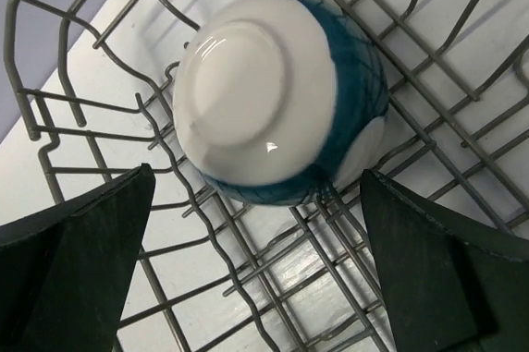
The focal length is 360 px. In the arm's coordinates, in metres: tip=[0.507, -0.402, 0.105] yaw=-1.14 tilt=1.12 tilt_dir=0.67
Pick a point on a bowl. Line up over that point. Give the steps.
Bowl: at (281, 97)
Going straight down, the gripper lands at: (266, 177)
Error right in the picture ≈ 0.011 m
Error up in the picture ≈ 0.033 m
Picture right, in the arm's axes = (cos(yaw), sin(yaw)) = (cos(-1.14), sin(-1.14)) = (0.418, -0.909)
Picture up, in the arm's axes = (-sin(yaw), cos(yaw)) = (0.909, 0.418)
Move = error right * picture right + error up * picture up = 0.011 * (0.418, -0.909) + 0.033 * (0.909, 0.418) = (0.035, 0.004) m
New position = tip + move = (0.507, -0.402) + (0.035, 0.004) = (0.542, -0.398) m
Length of the move = sqrt(0.035^2 + 0.004^2) = 0.035 m
Already lined up (within 0.02 m)? 0.035 >= 0.02, so no
